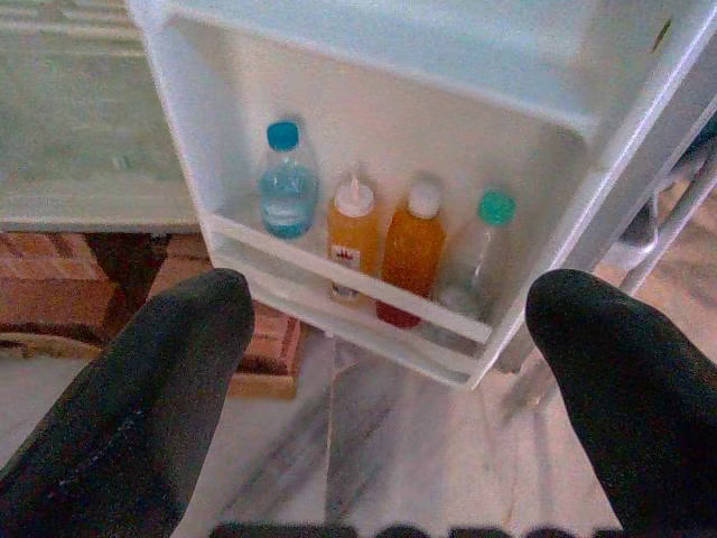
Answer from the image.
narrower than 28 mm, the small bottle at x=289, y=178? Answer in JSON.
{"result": false}
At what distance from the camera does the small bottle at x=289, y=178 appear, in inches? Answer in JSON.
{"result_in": 17.0}
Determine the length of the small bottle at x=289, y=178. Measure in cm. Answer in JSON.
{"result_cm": 11.5}
